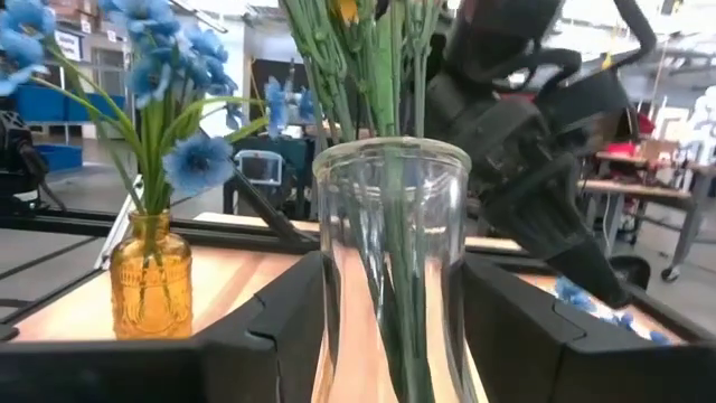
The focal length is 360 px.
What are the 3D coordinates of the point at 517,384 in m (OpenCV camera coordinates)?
(0.031, 0.036, 0.072)

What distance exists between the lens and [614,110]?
8.38 inches

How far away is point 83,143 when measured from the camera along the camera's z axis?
126.05 inches

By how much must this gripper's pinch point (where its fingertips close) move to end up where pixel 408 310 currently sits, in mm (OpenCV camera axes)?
(2, 9, -18)

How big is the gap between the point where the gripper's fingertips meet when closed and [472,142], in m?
0.101

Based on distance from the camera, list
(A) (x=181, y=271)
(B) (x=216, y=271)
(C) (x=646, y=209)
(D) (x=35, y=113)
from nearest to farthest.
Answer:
(A) (x=181, y=271), (B) (x=216, y=271), (D) (x=35, y=113), (C) (x=646, y=209)

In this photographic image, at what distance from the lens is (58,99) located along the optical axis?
2740mm

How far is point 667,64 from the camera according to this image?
12.165 feet

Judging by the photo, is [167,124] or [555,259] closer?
[555,259]

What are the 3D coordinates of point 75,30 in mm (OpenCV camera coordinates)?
(-2794, -1689, 3513)

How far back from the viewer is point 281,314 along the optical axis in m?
0.067

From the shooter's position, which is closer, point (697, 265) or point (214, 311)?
point (214, 311)

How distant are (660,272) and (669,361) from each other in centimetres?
359.7

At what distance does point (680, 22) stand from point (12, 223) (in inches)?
202.15

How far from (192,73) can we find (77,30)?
14.794ft

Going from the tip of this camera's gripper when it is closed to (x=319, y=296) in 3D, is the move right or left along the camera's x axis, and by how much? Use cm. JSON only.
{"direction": "left", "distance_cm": 2.0}

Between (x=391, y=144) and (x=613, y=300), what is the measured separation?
0.558ft

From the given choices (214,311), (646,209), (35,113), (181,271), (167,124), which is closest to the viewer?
(167,124)

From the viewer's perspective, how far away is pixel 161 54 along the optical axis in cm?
23.6

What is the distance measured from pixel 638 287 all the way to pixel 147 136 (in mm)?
700

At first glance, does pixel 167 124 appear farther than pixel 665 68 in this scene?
No

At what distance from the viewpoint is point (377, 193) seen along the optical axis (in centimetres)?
9.1

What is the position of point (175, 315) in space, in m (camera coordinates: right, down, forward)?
(-0.165, 0.099, 0.319)

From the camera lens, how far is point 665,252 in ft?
10.711

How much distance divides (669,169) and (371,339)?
3569 millimetres

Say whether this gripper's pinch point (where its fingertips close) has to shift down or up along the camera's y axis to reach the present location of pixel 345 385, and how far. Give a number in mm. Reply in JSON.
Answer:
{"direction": "down", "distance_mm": 28}

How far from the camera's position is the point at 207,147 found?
17.9 centimetres
